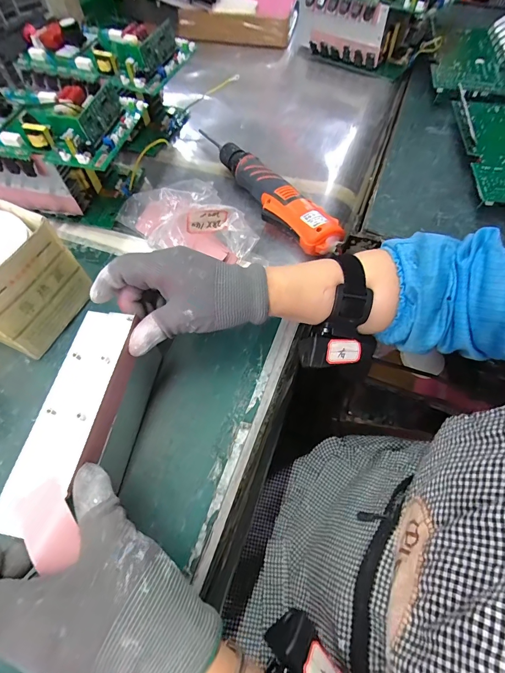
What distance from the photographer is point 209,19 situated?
63.6 cm

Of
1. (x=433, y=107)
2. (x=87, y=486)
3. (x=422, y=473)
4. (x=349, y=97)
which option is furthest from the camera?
(x=349, y=97)

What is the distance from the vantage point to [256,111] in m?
0.558

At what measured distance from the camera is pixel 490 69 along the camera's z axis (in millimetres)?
594

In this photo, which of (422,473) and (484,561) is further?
(422,473)

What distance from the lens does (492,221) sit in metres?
0.451

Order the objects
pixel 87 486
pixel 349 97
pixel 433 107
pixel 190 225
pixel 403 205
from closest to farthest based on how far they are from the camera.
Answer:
pixel 87 486, pixel 190 225, pixel 403 205, pixel 433 107, pixel 349 97

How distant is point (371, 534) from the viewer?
1.055ft

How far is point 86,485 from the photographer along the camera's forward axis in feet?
0.758

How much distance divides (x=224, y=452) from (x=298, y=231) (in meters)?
0.255

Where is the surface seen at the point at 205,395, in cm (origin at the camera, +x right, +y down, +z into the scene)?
(-4.6, 5.8, 33.7)

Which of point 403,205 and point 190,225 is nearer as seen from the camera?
point 190,225

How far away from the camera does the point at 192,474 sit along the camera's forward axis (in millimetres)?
306

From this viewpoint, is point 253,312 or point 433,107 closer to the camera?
point 253,312

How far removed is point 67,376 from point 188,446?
0.122m

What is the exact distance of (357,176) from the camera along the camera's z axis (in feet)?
1.611

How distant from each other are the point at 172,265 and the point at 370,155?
1.314ft

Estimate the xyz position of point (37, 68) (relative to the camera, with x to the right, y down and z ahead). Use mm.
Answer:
(-291, -363, 463)

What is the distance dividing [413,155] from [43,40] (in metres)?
0.554

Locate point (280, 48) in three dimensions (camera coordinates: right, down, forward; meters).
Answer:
(0.055, -0.559, 0.662)

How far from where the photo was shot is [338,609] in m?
0.303

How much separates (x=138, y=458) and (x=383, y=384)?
0.614m

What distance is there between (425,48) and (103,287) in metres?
0.683
